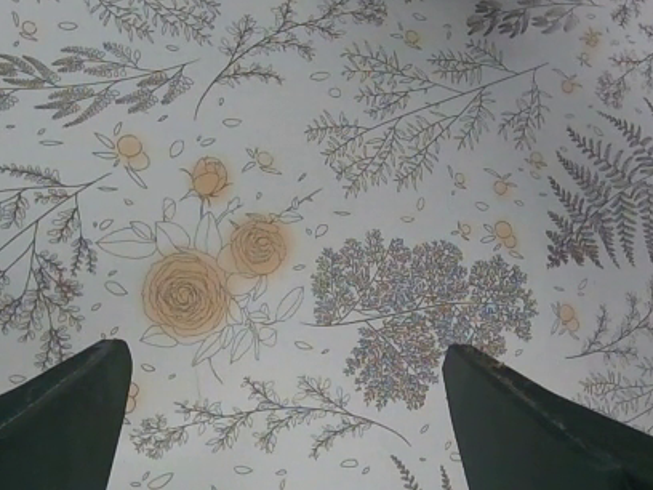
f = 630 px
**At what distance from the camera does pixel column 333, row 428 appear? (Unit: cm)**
~29.1 cm.

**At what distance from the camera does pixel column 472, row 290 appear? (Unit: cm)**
~33.7 cm.

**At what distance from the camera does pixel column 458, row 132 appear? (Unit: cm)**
~35.5 cm.

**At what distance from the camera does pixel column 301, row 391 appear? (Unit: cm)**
~28.9 cm.

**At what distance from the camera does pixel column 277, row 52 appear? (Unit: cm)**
~32.2 cm.

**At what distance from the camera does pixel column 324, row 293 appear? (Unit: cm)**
~30.4 cm.

